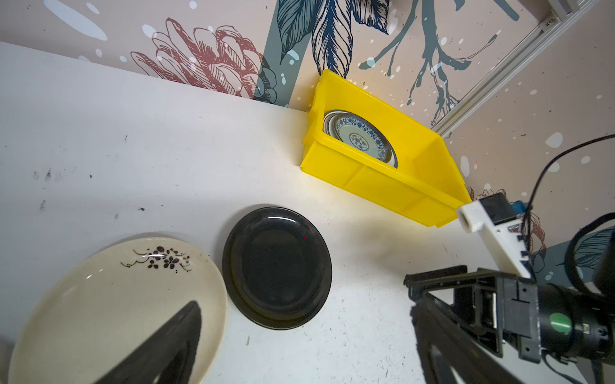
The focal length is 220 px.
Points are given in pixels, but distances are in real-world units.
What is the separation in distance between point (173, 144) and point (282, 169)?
0.177 metres

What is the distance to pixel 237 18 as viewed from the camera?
1.246 feet

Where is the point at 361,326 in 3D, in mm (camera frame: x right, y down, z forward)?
(77, 183, 303)

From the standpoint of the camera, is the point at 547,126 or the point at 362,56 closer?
the point at 362,56

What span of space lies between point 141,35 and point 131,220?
0.299 m

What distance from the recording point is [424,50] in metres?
0.533

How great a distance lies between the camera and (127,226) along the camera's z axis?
0.246 meters

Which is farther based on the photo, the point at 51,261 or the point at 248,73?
the point at 248,73

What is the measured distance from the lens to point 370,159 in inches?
14.29

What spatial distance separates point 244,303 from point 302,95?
1.465ft

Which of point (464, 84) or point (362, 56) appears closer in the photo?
point (362, 56)

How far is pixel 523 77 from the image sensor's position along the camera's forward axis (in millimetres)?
590

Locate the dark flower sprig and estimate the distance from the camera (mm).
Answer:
[169, 259], 246 mm

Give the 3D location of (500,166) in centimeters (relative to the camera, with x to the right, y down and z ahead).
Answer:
(56.6, -5.6, 62.7)

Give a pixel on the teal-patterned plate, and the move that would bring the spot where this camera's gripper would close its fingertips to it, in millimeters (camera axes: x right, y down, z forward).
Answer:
[359,139], offset (126, -155, 411)

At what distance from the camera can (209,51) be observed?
40.5 centimetres

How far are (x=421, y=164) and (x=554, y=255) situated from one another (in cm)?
37.0

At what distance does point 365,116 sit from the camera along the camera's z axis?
1.821 feet

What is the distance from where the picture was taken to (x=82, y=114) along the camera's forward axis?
294 mm
